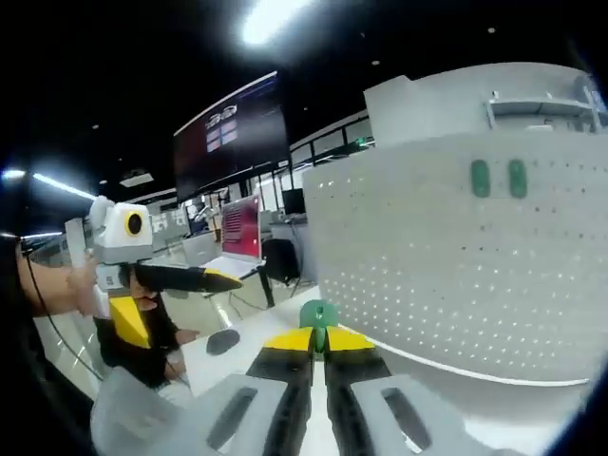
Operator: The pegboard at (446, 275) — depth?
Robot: approx. 23.4 centimeters
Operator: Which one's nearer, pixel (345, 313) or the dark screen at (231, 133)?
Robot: pixel (345, 313)
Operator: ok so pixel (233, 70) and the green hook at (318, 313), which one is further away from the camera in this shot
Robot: pixel (233, 70)
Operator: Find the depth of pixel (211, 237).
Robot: approx. 413.7 centimeters
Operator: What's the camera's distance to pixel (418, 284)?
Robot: approx. 27.3 centimeters
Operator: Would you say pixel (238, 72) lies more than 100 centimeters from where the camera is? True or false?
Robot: true
